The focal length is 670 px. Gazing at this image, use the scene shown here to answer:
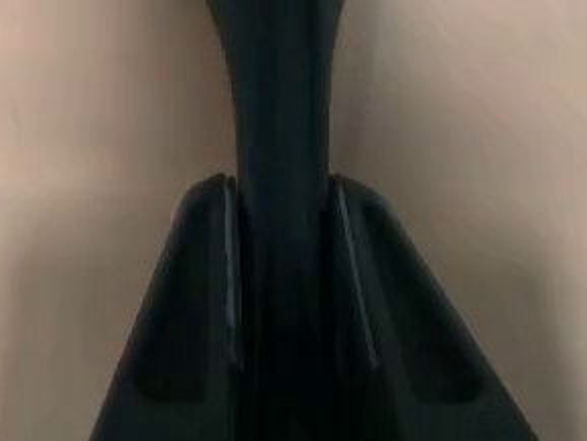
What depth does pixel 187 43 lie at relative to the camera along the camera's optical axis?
0.525ft

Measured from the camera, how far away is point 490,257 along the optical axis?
0.478ft

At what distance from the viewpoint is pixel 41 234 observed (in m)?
0.143

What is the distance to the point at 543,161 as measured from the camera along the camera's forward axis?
0.155 m

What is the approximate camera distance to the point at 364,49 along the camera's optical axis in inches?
6.42

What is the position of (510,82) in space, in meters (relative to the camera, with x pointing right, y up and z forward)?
(0.051, 0.033, 0.163)

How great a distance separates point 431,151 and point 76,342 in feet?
0.292

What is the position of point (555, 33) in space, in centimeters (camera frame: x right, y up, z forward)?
(6.3, 4.6, 16.8)

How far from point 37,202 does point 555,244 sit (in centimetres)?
11.4

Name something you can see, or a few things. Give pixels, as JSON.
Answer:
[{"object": "black utensil handle", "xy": [273, 100]}]

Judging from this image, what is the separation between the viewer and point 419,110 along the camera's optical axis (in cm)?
15.8

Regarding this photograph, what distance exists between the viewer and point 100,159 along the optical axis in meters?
0.149

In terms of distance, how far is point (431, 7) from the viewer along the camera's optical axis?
16.9 centimetres
